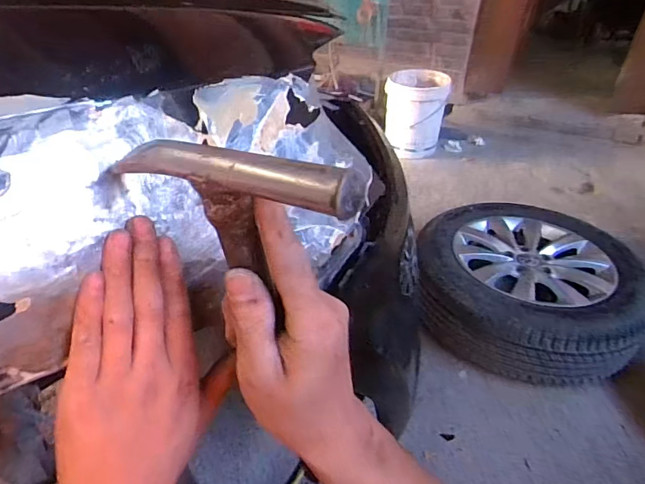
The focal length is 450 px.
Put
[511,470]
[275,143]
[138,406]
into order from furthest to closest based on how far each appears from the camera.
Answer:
1. [511,470]
2. [275,143]
3. [138,406]

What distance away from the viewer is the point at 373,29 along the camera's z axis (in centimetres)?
228.3

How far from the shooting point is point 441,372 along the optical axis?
126.6 centimetres

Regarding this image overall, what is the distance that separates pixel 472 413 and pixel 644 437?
1.165 ft

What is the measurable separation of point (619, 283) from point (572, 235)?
0.774 feet

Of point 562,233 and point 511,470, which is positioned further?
point 562,233

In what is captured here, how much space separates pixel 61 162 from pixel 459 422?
3.875 feet

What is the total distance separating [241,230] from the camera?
0.213m

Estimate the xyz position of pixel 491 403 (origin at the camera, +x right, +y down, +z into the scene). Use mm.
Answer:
(440, 424, 1232)

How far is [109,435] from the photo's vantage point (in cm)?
23.9

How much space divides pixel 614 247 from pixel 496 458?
0.728 metres

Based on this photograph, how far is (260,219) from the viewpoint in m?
0.210

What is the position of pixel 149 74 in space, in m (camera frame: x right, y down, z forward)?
(-0.112, -0.108, 0.284)

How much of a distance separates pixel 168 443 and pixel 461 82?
8.510ft

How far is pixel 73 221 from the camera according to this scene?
23.9 cm

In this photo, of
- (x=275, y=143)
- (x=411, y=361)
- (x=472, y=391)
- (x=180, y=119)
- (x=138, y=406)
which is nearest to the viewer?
(x=138, y=406)

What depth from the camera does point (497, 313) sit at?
1.237 meters

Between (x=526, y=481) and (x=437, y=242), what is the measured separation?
0.664 metres

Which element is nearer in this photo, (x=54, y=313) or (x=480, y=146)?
(x=54, y=313)

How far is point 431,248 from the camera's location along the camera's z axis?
56.23 inches

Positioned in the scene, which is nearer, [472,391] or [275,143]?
[275,143]

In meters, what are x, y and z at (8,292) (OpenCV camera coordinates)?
(-0.158, 0.025, 0.215)

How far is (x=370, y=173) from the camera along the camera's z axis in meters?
0.489
